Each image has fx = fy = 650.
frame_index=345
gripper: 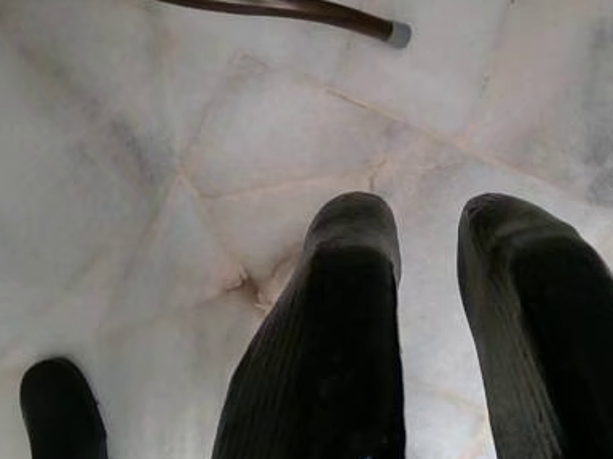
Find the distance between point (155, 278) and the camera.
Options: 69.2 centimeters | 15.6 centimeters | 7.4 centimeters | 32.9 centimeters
69.2 centimeters
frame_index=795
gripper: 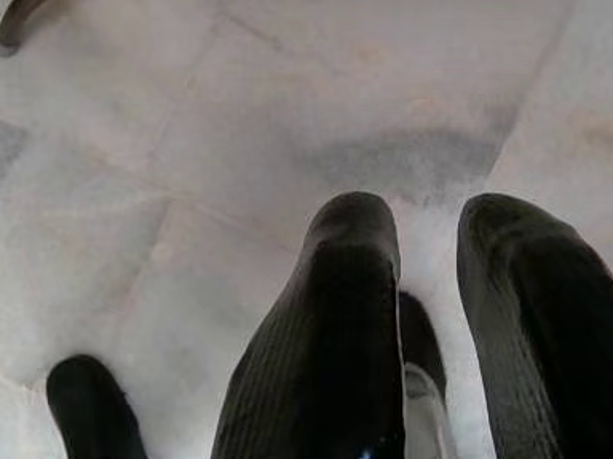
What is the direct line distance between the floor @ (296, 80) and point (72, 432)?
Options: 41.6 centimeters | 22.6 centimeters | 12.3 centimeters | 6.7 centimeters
41.6 centimeters
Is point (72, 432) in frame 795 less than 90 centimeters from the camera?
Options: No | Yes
Yes
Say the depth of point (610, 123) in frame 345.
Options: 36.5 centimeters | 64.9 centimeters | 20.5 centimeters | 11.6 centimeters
64.9 centimeters
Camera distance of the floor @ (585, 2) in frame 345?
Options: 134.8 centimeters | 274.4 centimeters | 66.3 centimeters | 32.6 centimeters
66.3 centimeters
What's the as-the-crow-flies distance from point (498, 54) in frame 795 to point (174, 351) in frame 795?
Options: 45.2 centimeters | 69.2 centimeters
45.2 centimeters
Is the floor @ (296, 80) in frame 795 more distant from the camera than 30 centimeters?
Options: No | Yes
Yes
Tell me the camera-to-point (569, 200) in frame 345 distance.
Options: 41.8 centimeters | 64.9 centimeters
64.9 centimeters
